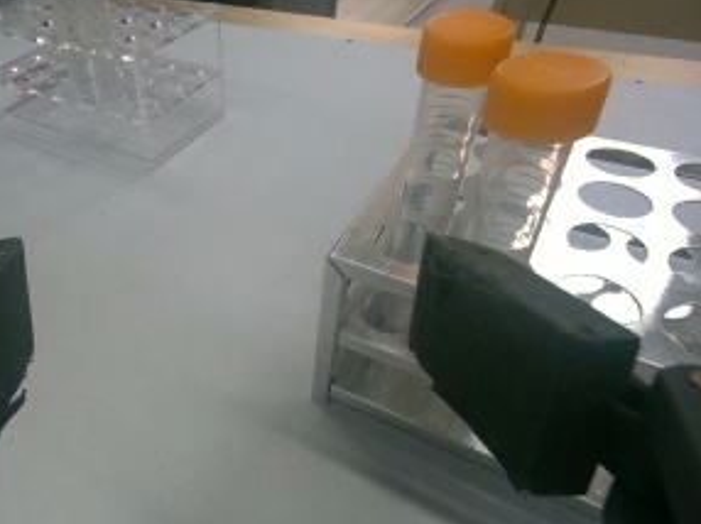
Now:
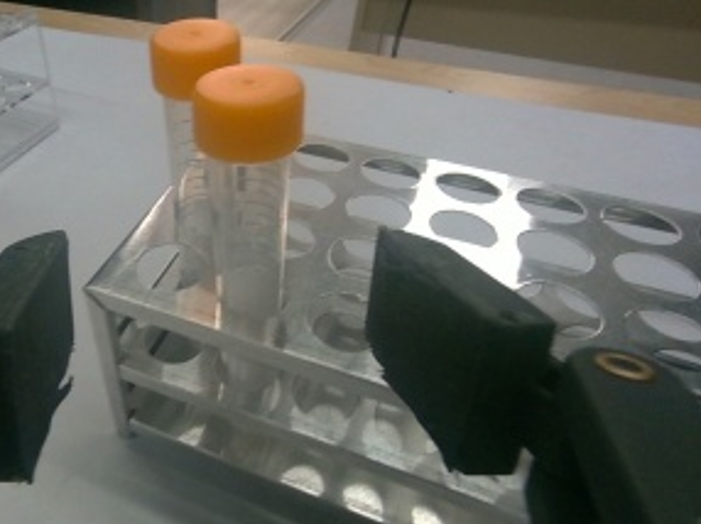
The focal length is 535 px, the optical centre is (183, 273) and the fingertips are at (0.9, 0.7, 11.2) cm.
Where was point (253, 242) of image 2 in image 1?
[507, 222]
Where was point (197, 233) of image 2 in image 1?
[429, 212]
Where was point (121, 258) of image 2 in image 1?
[357, 230]
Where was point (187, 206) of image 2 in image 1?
[421, 186]
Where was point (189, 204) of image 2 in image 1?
[426, 184]
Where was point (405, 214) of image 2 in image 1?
[644, 203]
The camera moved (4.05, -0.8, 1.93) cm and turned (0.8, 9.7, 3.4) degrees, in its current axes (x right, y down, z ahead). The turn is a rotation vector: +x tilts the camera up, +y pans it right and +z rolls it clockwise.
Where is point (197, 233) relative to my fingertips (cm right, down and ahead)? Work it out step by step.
Same point in image 1: (429, 212)
Lens distortion: small
With the camera's turn undone = (429, 212) rotated by (-0.8, -9.7, -3.4) degrees = (323, 212)
Shift in x = 323 − 197 = 126 px
Pixels from centre = 323 − 183 = 140 px
Depth = (focal length × move right − pixels from centre × move ahead) / shift = (535 × 4.05 − 140 × 1.93) / 126 = (2166.75 − 270.2) / 126 = 1896.55 / 126 = 15.1 cm
Right of the camera = (x − centre x) × depth / focal length = (197 − 183) × 15.1 / 535 = 0.4 cm
Down from the camera = (y − centre y) × depth / focal length = (233 − 273) × 15.1 / 535 = -1.1 cm
From the fingertips = (right, down, depth) − fingertips = (0.4, -1.1, 15.1) − (0.9, 0.7, 11.2) = (-0.5, -1.8, 3.9) cm
Between the fingers? no
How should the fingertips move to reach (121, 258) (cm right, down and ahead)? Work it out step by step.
Same point in image 1: (357, 230)
Lens distortion: small
With the camera's turn undone = (357, 230) rotated by (-0.8, -9.7, -3.4) degrees = (259, 232)
Shift in x = 259 − 121 = 138 px
Pixels from centre = 259 − 183 = 76 px
Depth = (focal length × move right − pixels from centre × move ahead) / shift = (535 × 4.05 − 76 × 1.93) / 138 = (2166.75 − 146.68) / 138 = 2020.07 / 138 = 14.6 cm
Right of the camera = (x − centre x) × depth / focal length = (121 − 183) × 14.6 / 535 = -1.7 cm
Down from the camera = (y − centre y) × depth / focal length = (258 − 273) × 14.6 / 535 = -0.4 cm
From the fingertips = (right, down, depth) − fingertips = (-1.7, -0.4, 14.6) − (0.9, 0.7, 11.2) = (-2.6, -1.1, 3.4) cm
Between the fingers? no
